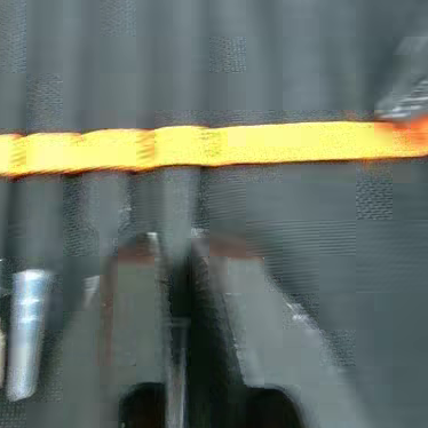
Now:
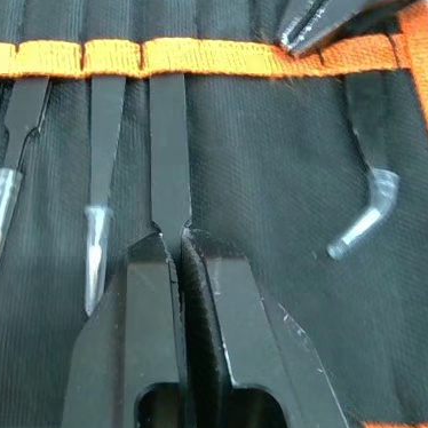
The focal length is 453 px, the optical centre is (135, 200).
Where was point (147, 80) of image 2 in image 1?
[220, 170]
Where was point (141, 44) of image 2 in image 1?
[213, 128]
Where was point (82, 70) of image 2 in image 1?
[152, 162]
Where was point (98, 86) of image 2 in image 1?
[170, 180]
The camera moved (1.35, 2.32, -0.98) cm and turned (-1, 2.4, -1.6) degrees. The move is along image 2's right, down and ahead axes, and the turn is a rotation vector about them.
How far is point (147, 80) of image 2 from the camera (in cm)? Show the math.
Same point in image 1: (220, 170)
Lens distortion: small
Without the rotation = (220, 170) rotated by (1, -2.4, 1.6) degrees = (202, 164)
Disparity in y = 164 - 80 = 84 px
Pixels from centre = 164 - 200 = -36 px
Depth = (focal length × move down - pixels from centre × move ahead) / disparity = (453 × 2.32 - (-36) × (-0.98)) / 84 = (1050.96 - 35.28) / 84 = 1015.68 / 84 = 12.1 cm
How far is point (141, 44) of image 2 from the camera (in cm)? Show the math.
Same point in image 1: (213, 128)
Lens distortion: small
Without the rotation = (213, 128) rotated by (1, -2.4, 1.6) degrees = (196, 122)
Disparity in y = 122 - 44 = 78 px
Pixels from centre = 122 - 200 = -78 px
Depth = (focal length × move down - pixels from centre × move ahead) / disparity = (453 × 2.32 - (-78) × (-0.98)) / 78 = (1050.96 - 76.44) / 78 = 974.52 / 78 = 12.5 cm
